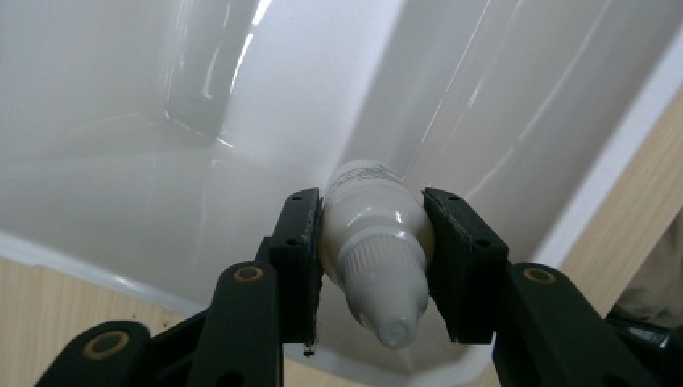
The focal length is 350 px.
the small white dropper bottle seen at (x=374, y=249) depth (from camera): 77 mm
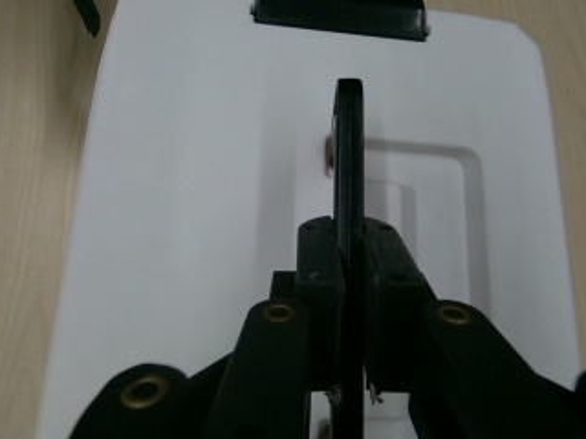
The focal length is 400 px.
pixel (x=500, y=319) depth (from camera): 124 mm
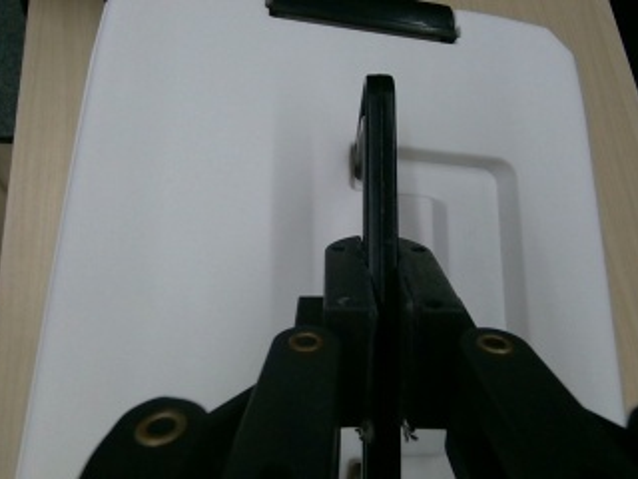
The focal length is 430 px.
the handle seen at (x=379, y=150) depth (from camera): 99 mm
